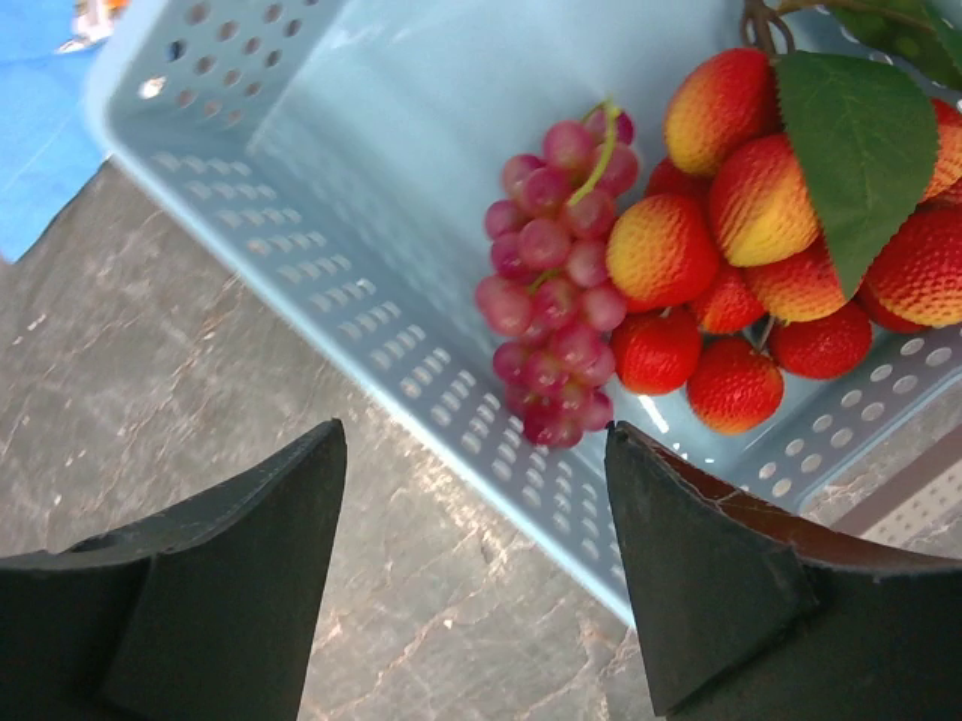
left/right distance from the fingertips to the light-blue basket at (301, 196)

8.0 cm to the left

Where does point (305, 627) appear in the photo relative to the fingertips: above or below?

below

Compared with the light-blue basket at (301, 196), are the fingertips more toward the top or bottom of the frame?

bottom

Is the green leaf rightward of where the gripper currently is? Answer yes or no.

yes

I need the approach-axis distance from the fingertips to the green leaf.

6.9 cm

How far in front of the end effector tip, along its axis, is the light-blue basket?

14.7 cm

